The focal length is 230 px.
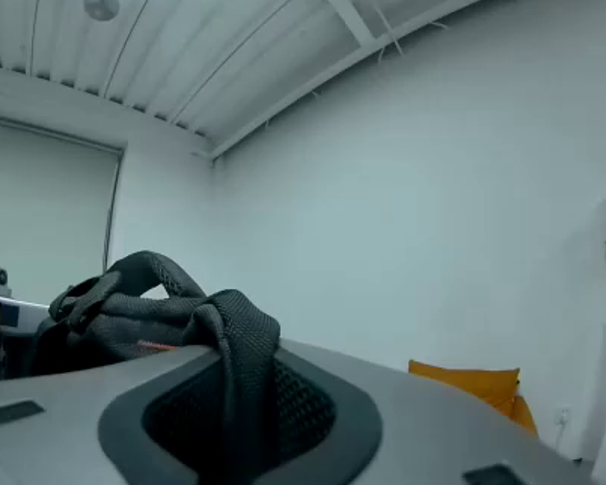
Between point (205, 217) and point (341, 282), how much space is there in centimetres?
143.8

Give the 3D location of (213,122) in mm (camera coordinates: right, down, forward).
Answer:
(-853, -1203, 1966)

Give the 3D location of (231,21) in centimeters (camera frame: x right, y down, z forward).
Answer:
(-38.2, -142.3, 104.5)

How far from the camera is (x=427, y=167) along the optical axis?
1.188m

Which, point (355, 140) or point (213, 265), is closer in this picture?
point (355, 140)

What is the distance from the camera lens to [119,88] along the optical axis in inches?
48.80

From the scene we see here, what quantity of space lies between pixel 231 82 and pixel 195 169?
93.5 centimetres

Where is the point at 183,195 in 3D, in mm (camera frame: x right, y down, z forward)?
(-1110, -448, 1903)

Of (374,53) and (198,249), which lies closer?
(374,53)

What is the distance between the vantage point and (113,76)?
111.3cm

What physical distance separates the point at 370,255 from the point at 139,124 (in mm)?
2171

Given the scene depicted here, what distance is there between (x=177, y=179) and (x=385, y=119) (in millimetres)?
1800

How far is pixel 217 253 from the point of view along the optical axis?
2.115 metres

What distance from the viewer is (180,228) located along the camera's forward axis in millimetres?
1830

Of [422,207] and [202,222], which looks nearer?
[422,207]

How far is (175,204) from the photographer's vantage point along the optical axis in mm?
1828

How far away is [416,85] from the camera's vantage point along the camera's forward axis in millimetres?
1221

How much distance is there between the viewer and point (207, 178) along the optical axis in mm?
2162

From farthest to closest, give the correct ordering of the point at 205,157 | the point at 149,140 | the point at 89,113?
the point at 205,157, the point at 149,140, the point at 89,113

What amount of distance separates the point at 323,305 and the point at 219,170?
173.7cm

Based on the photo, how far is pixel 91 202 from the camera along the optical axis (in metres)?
1.349

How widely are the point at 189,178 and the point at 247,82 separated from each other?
3.470 ft

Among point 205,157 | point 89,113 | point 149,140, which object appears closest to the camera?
point 89,113
